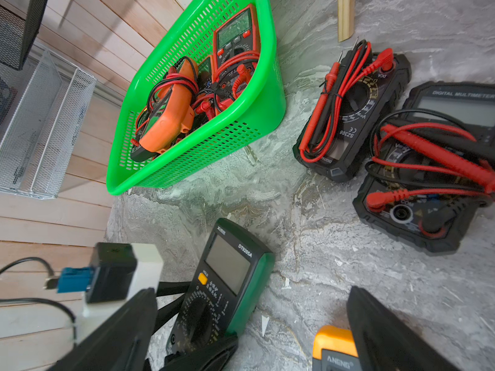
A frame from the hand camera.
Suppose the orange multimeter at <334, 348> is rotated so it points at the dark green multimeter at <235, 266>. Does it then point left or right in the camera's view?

left

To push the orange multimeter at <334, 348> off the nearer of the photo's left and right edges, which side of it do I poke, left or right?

left

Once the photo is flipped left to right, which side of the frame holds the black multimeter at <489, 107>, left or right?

left

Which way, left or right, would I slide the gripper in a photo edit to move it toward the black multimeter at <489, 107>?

right

